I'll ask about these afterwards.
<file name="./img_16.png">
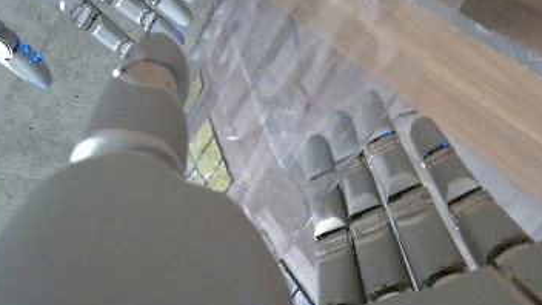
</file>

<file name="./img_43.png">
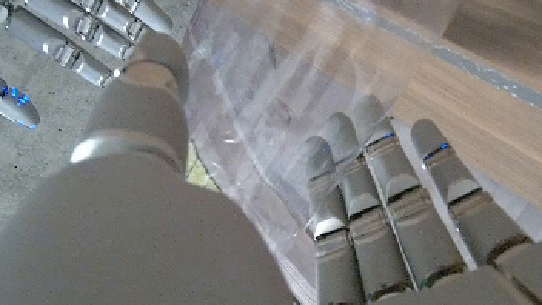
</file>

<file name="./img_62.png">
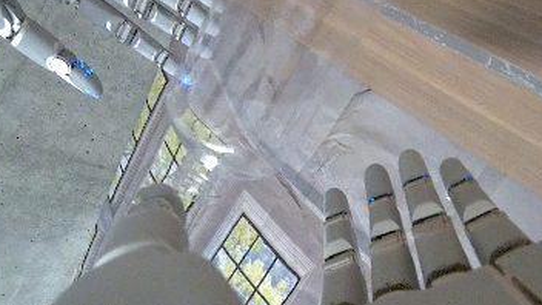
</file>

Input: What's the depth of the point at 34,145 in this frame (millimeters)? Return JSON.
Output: {"answer_mm": 945}
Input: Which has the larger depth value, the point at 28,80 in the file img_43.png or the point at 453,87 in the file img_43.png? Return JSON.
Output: {"answer": "point at 28,80 in the file img_43.png"}
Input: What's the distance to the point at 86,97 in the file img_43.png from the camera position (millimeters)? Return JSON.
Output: {"answer_mm": 885}
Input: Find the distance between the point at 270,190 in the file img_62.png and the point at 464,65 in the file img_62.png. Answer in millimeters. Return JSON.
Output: {"answer_mm": 410}
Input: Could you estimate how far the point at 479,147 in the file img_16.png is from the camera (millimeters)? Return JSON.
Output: {"answer_mm": 372}
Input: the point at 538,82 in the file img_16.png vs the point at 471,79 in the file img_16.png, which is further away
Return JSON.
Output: {"answer": "point at 471,79 in the file img_16.png"}
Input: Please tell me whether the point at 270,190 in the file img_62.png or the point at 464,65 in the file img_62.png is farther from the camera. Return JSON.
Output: {"answer": "point at 270,190 in the file img_62.png"}
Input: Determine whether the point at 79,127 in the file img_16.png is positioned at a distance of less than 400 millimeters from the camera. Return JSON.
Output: {"answer": false}
